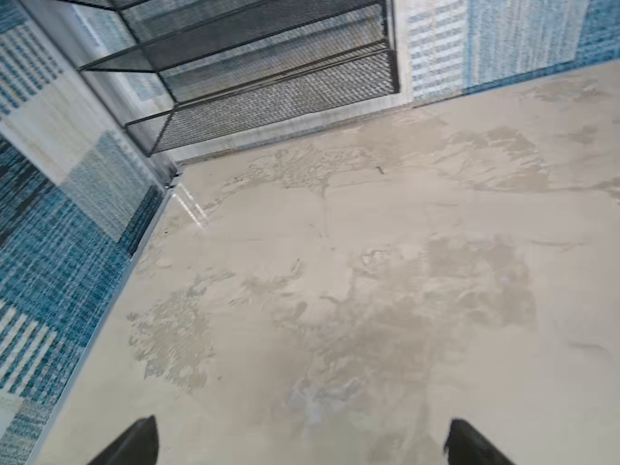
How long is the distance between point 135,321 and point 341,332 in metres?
0.231

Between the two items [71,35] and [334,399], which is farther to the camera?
[71,35]

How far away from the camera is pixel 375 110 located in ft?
1.362

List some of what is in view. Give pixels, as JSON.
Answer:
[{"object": "black mesh shelf", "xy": [260, 63]}]

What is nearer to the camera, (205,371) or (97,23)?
(205,371)

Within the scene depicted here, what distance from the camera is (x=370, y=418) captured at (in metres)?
0.212

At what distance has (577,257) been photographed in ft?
0.762

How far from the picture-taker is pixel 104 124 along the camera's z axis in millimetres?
460

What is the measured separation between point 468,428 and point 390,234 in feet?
0.725

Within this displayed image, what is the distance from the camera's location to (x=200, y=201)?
423 mm

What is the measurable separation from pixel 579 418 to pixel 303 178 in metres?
0.309

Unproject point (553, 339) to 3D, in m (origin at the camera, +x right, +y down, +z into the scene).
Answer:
(0.163, 0.067, 0.207)

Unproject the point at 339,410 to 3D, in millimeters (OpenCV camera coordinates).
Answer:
(21, 120, 221)

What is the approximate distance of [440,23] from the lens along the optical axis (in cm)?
39.5

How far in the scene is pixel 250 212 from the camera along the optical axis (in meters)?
0.377

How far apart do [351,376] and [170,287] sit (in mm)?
225

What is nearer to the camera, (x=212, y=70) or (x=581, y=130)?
(x=581, y=130)

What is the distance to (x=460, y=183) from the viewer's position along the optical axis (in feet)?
1.003
